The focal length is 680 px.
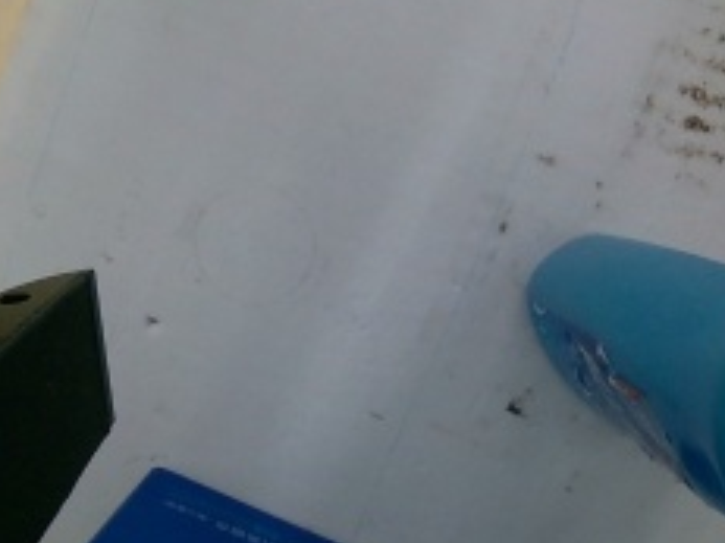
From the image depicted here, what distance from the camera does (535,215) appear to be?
277 millimetres

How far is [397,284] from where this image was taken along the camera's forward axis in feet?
0.92

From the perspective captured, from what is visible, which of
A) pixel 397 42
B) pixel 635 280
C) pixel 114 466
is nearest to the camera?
pixel 635 280

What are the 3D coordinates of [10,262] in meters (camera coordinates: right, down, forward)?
(-0.147, -0.004, 0.283)

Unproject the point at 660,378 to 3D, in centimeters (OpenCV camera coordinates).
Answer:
(7.3, 2.6, 16.6)

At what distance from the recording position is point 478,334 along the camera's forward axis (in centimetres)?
28.3

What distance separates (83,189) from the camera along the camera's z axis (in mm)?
279

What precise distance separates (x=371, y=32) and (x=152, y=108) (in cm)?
9.3

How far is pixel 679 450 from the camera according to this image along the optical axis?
15.8cm

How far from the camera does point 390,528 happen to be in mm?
293

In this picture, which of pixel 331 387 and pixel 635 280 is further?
pixel 331 387

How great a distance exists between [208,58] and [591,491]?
24.1 cm

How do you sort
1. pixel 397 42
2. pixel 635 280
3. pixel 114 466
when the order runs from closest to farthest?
1. pixel 635 280
2. pixel 397 42
3. pixel 114 466

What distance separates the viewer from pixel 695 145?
0.27 metres

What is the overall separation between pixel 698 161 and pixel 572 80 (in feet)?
0.20

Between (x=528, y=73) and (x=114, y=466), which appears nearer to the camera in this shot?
(x=528, y=73)

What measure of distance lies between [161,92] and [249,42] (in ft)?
0.13

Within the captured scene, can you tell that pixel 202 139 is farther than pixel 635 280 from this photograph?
Yes

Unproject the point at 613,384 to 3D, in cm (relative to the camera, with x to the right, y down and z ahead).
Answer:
(7.2, 3.2, 19.3)

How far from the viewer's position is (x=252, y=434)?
0.29m

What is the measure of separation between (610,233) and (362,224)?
0.10 metres

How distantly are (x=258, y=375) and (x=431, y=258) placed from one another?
0.09m

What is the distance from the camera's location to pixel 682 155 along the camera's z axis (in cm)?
27.3
